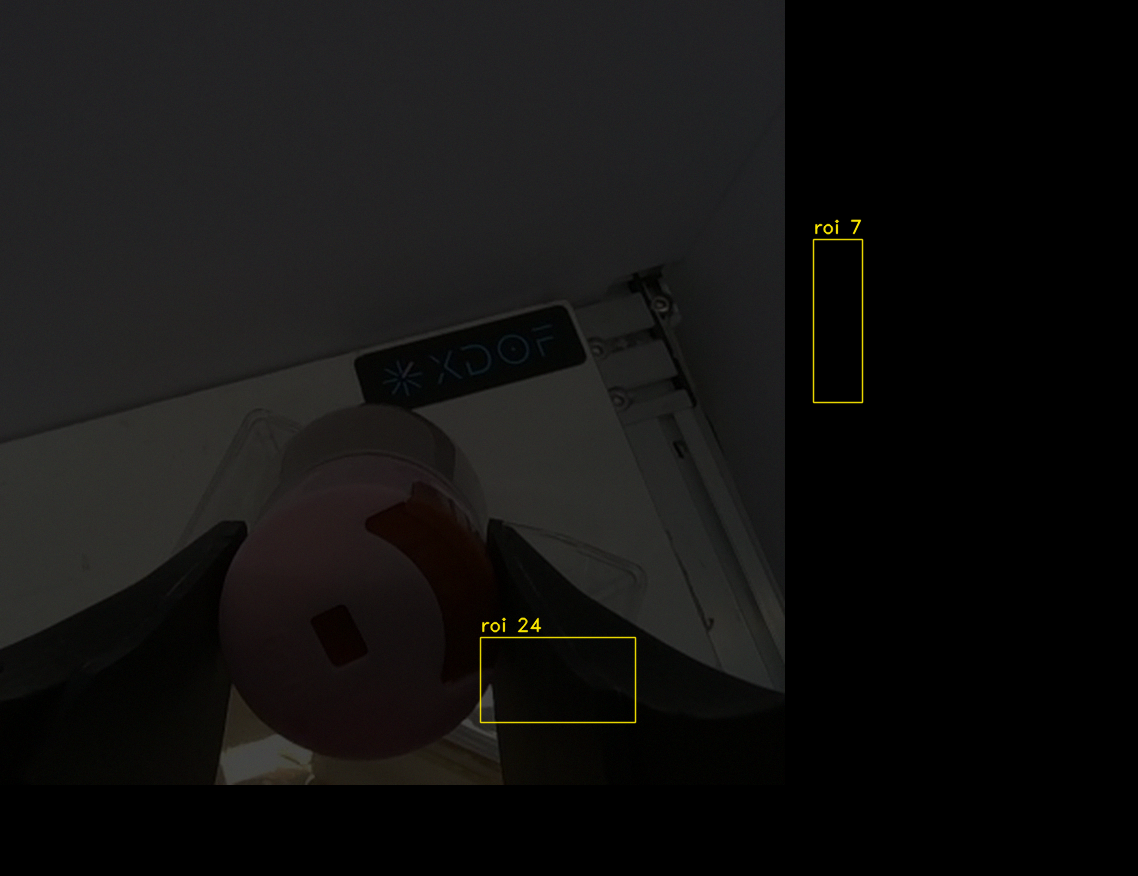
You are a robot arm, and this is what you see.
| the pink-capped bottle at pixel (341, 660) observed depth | 114 mm |
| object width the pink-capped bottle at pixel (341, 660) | 43 mm |
